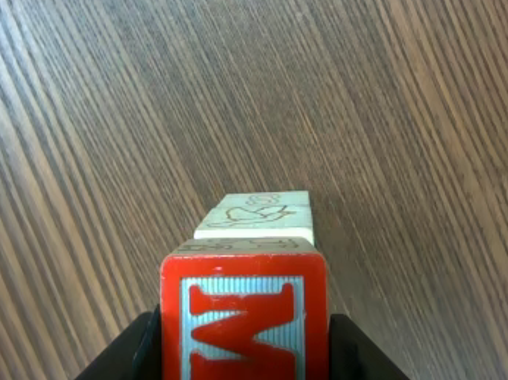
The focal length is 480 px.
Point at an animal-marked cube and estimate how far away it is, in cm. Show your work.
Pixel: (244, 285)
Opposite edges: (162, 328), (326, 328)
Span in the image = 326 - 162 = 164 px
Actual span ≈ 3.0 cm
Depth = focal length · actual span / span in the image = 480 · 3.0 / 164 = 8.8 cm
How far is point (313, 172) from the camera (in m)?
0.176
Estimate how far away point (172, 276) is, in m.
0.087
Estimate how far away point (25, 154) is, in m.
0.187
